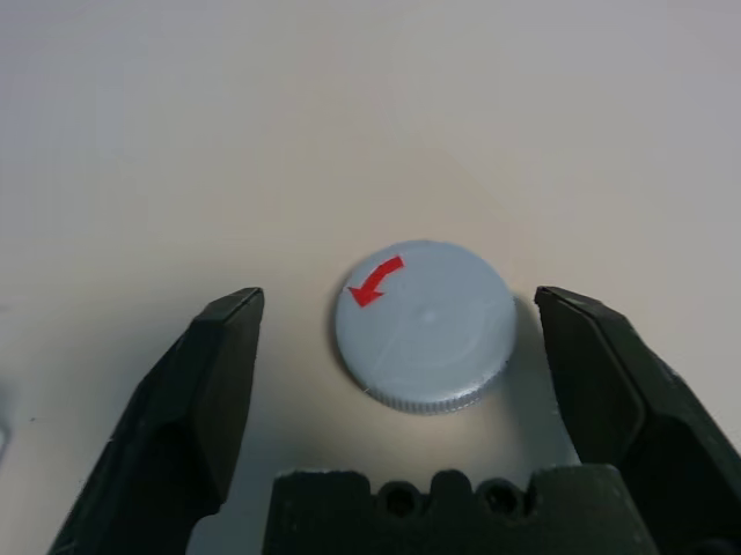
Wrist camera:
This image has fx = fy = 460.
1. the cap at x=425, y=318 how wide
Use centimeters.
Probably around 5.0 cm.
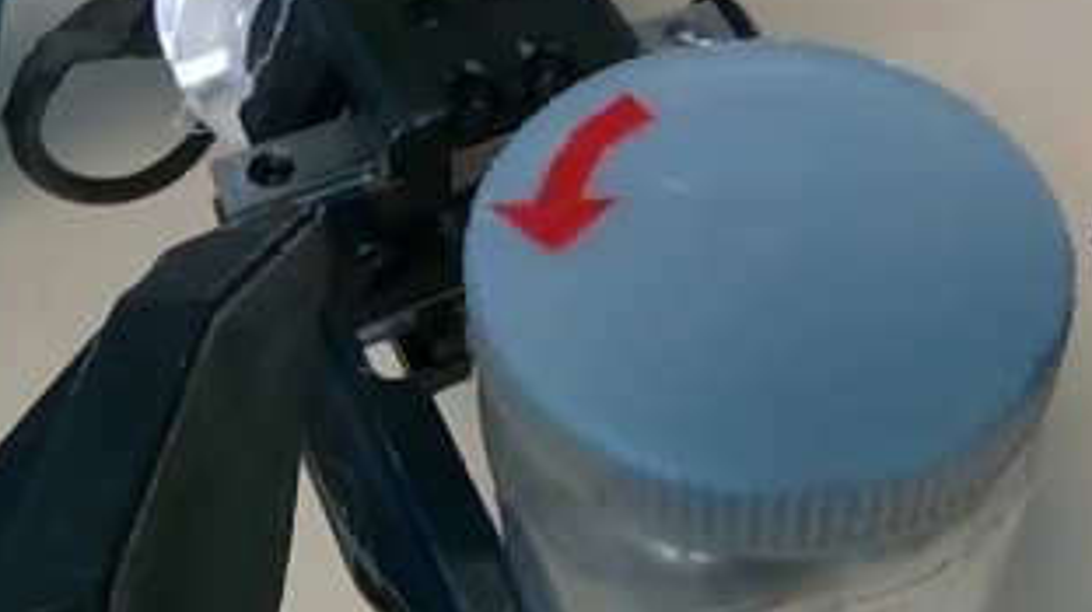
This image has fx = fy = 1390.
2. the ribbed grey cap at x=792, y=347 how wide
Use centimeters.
Probably around 5.1 cm.
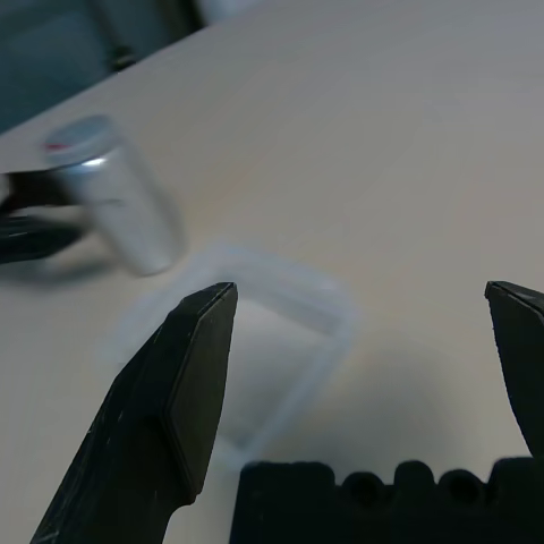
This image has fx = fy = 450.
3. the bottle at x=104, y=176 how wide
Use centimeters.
Probably around 5.1 cm.
